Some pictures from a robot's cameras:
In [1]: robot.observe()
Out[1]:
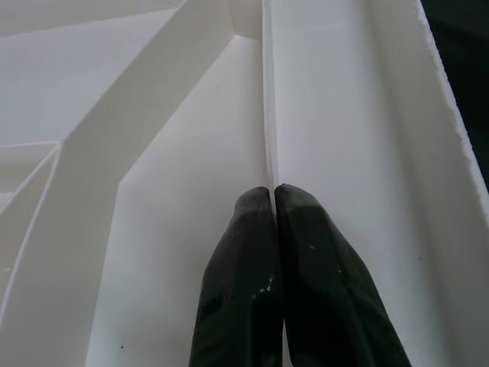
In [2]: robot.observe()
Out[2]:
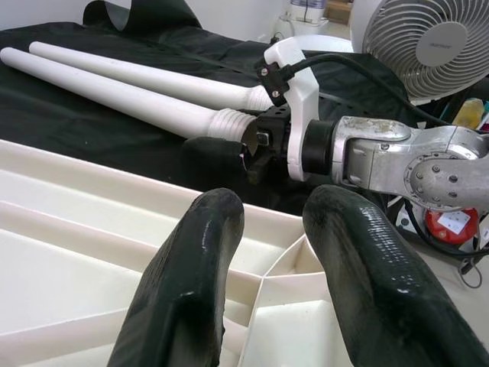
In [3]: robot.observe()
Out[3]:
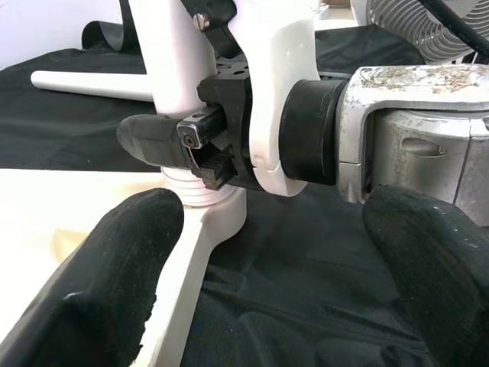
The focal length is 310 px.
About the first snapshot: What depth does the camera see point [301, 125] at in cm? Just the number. 13.9
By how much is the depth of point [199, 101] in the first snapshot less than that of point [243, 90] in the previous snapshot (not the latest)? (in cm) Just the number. 19.6
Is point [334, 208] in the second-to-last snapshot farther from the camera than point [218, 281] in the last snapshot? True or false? false
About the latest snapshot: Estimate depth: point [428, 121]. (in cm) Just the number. 9.2
